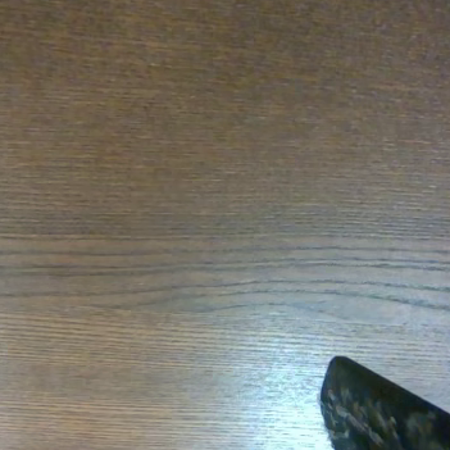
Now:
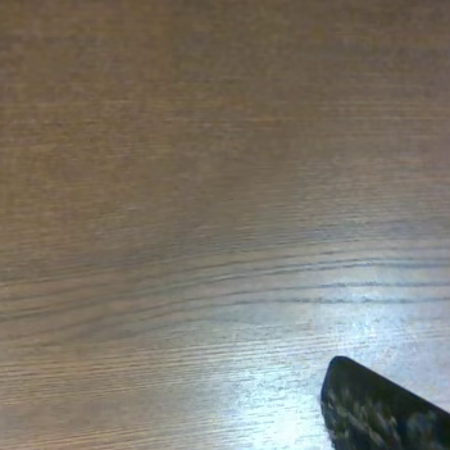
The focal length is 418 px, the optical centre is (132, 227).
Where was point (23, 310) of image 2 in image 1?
[97, 267]
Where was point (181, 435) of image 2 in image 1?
[241, 422]
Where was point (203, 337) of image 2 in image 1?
[283, 324]
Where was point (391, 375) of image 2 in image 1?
out of view
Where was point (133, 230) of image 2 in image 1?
[228, 196]
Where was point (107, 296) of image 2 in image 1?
[187, 265]
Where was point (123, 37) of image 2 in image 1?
out of view
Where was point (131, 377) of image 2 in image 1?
[199, 354]
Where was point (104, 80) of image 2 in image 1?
[223, 22]
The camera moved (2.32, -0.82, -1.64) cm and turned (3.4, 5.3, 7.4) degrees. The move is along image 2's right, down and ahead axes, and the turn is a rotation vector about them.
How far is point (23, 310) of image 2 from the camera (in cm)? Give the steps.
Same point in image 1: (97, 267)
Lens distortion: small
With the camera's turn undone = (97, 267) rotated by (-3.4, -5.3, -7.4) degrees = (65, 300)
Shift in x = 65 − 23 = 42 px
Pixels from centre = 65 − 132 = -67 px
Depth = (focal length × move right − pixels from centre × move ahead) ÷ shift = (418 × 2.32 − (-67) × (-1.64)) ÷ 42 = (969.76 − 109.88) ÷ 42 = 859.88 ÷ 42 = 20.5 cm
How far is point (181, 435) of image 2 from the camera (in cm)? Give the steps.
Same point in image 1: (241, 422)
Lens distortion: small
With the camera's turn undone = (241, 422) rotated by (-3.4, -5.3, -7.4) degrees = (229, 435)
Shift in x = 229 − 181 = 48 px
Pixels from centre = 229 − 132 = 97 px
Depth = (focal length × move right − pixels from centre × move ahead) ÷ shift = (418 × 2.32 − 97 × (-1.64)) ÷ 48 = (969.76 − (-159.08)) ÷ 48 = 1128.84 ÷ 48 = 23.5 cm
